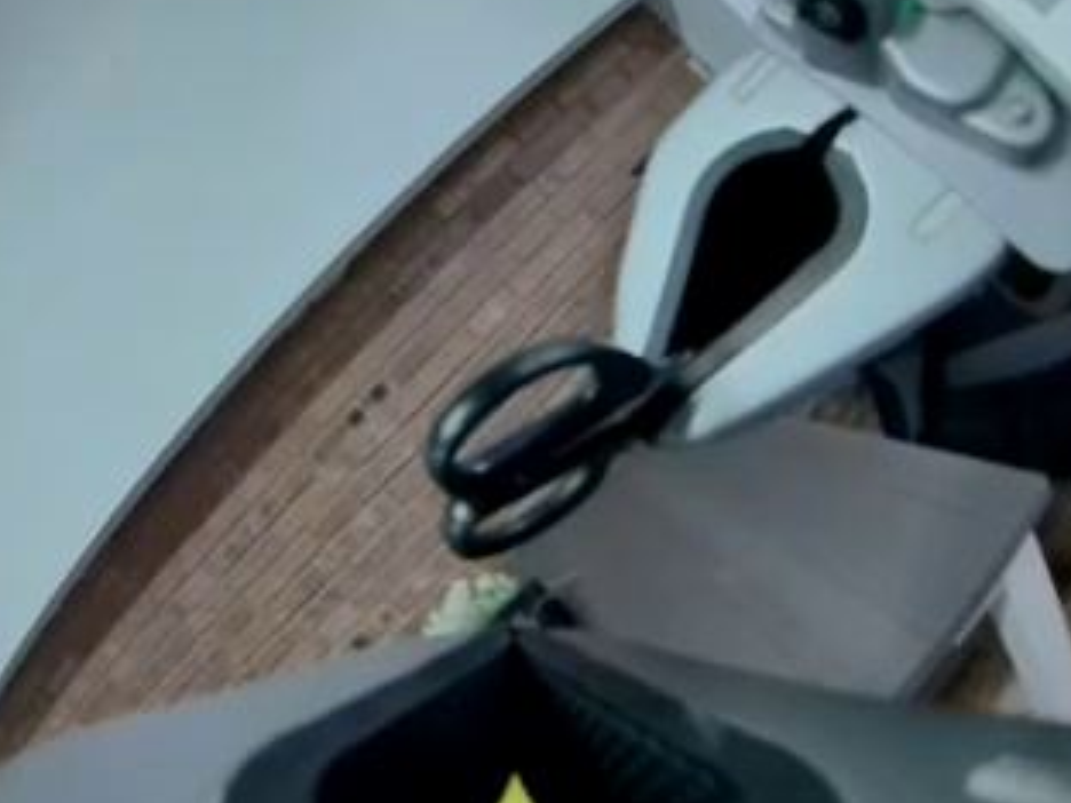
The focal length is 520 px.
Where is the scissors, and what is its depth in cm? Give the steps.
Location: (509, 492)
Edge pixels: (443, 519), (626, 352)
Apparent size = sqrt((626 - 443)^2 + (519 - 352)^2) = 248 px
True size: about 6.1 cm
Depth = focal length * true size / apparent size = 520 * 6.1 / 248 = 12.8 cm
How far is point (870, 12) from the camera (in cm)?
8.8
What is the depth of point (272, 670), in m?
1.093
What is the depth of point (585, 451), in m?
0.130
